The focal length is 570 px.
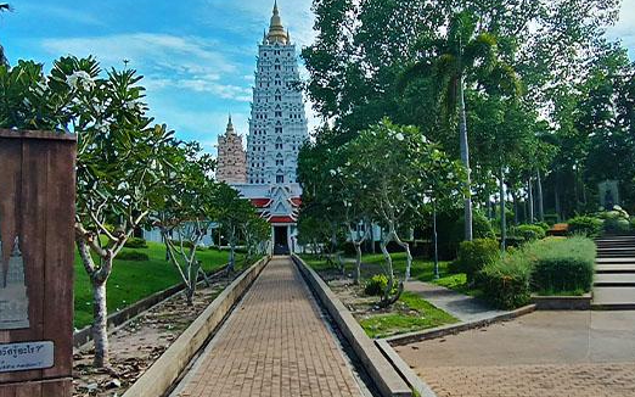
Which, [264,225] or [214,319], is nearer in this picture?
[214,319]

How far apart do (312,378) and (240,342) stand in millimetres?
3055

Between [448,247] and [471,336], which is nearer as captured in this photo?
[471,336]

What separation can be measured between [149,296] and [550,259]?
11.2 m

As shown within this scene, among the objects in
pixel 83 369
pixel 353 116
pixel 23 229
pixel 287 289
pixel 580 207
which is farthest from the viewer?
pixel 580 207

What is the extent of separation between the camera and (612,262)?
72.8ft

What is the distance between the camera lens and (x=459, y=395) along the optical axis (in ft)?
22.5

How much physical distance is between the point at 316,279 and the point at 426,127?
348 inches

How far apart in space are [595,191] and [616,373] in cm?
5783

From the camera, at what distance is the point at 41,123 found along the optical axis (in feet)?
20.0

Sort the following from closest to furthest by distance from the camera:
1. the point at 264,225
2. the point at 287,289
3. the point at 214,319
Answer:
the point at 214,319
the point at 287,289
the point at 264,225

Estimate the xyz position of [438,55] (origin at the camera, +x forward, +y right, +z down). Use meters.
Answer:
(23.17, 4.82, -5.71)

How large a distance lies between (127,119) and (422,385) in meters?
4.81

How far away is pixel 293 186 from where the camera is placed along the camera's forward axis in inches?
3140

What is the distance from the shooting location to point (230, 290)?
54.1 ft

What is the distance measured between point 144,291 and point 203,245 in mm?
52880

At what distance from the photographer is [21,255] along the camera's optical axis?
14.1 feet

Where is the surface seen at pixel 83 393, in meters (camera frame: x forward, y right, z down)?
(6.37, -2.70, 2.25)

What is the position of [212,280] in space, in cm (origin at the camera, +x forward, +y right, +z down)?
(2506, -471, 367)

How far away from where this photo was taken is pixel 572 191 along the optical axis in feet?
221

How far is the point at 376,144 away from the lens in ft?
45.4

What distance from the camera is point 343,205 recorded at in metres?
22.0

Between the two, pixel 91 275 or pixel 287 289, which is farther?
pixel 287 289
